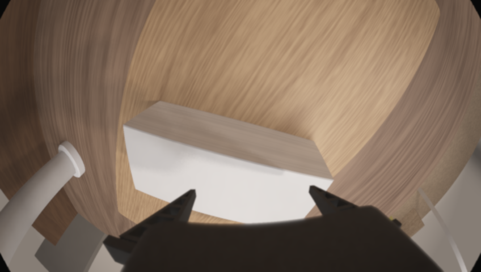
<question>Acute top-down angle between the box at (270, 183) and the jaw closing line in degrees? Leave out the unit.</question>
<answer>14</answer>
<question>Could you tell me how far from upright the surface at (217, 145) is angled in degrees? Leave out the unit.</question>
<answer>0</answer>
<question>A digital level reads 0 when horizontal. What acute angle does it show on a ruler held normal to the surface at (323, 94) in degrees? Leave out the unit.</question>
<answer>90</answer>
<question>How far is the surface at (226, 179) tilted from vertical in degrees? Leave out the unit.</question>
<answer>90</answer>
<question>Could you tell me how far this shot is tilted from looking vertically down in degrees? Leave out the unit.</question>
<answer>29</answer>
